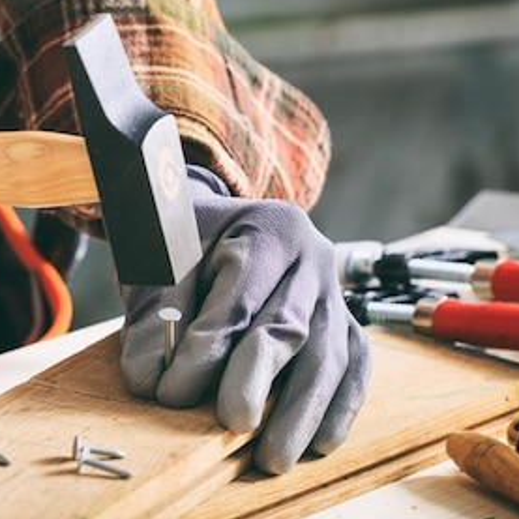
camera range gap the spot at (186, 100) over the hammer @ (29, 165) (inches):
6.2
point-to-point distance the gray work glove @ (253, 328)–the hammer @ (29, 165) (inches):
4.7
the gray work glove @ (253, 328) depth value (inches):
34.0
